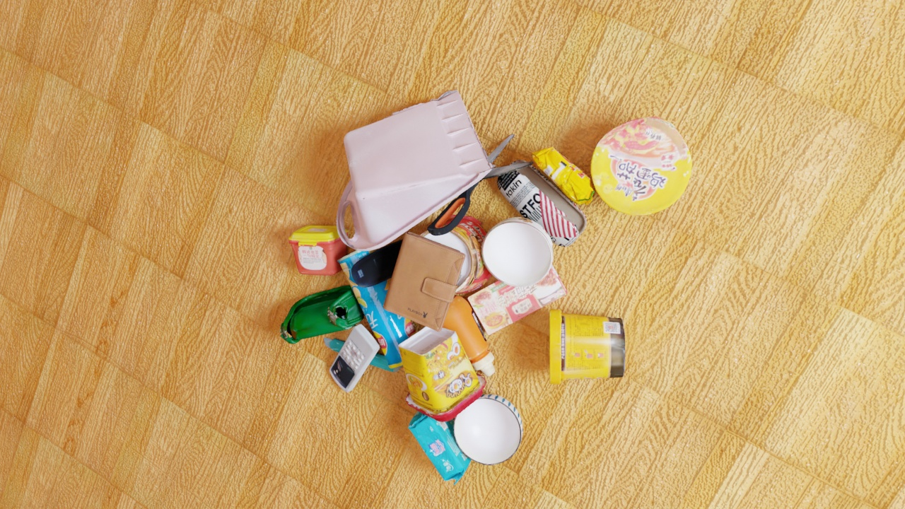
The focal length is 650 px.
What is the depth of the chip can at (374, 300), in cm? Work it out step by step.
Edges: (350, 253), (401, 365)
Physical span parallel to the image plane ≈ 21.6 cm
Span in the image = √((401 - 350)² + (365 - 253)²) = 123 px
Distance from the camera = focal length × physical span / span in the image = 650 × 21.6 / 123 = 114.1 cm
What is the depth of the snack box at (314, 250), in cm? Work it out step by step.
Edges: (291, 247), (347, 247)
Physical span parallel to the image plane ≈ 9.9 cm
Span in the image = 347 - 291 = 56 px
Distance from the camera = focal length × physical span / span in the image = 650 × 9.9 / 56 = 114.9 cm
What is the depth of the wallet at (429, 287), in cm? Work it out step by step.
Edges: (439, 242), (412, 320)
Physical span parallel to the image plane ≈ 12.9 cm
Span in the image = √((439 - 412)² + (320 - 242)²) = 83 px
Distance from the camera = focal length × physical span / span in the image = 650 × 12.9 / 83 = 101.0 cm
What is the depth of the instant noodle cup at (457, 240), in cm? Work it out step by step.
Edges: (429, 232), (466, 294)
Physical span parallel to the image plane ≈ 11.9 cm
Span in the image = √((466 - 429)² + (294 - 232)²) = 72 px
Distance from the camera = focal length × physical span / span in the image = 650 × 11.9 / 72 = 107.4 cm
